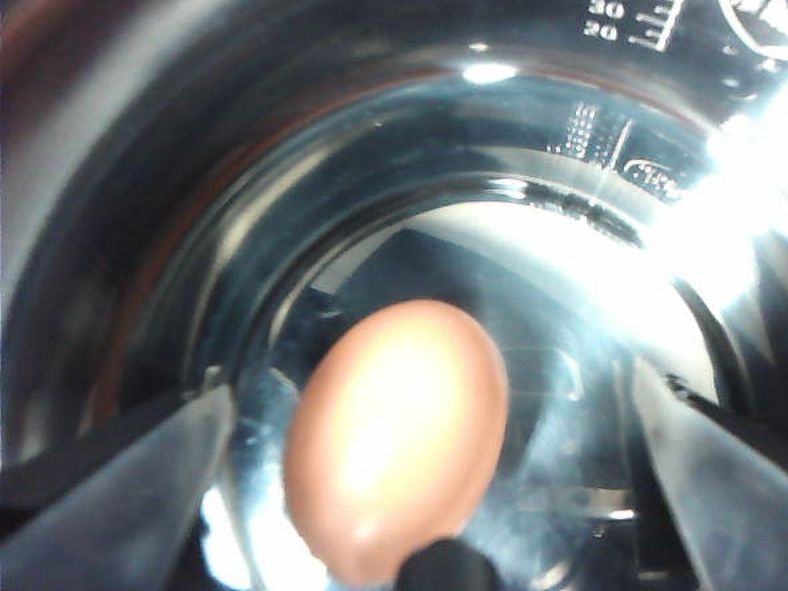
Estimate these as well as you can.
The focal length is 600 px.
Measured at the fingertips, my distance to the brown egg is 0.028 m.
Right now, the shiny pot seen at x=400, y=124 is 0.061 m from the gripper tips.
